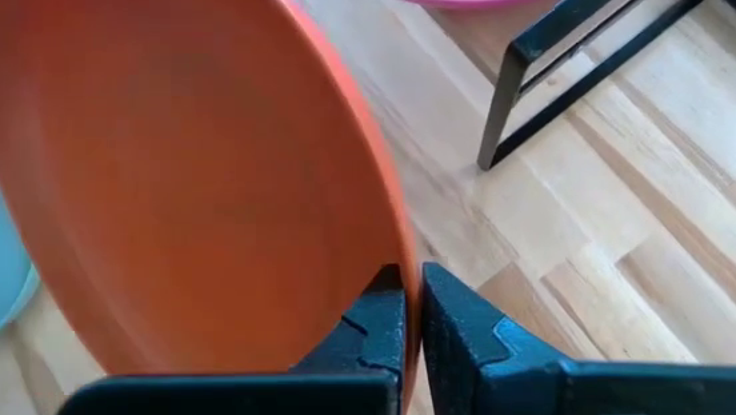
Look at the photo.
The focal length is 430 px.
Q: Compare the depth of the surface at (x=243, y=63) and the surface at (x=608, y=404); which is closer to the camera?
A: the surface at (x=608, y=404)
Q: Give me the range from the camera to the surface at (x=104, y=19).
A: 13.1 centimeters
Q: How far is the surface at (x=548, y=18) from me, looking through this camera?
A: 14.7 centimeters
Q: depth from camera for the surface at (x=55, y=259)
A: 16.6 centimeters
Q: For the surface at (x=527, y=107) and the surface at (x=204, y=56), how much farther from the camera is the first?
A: 19.7 centimeters
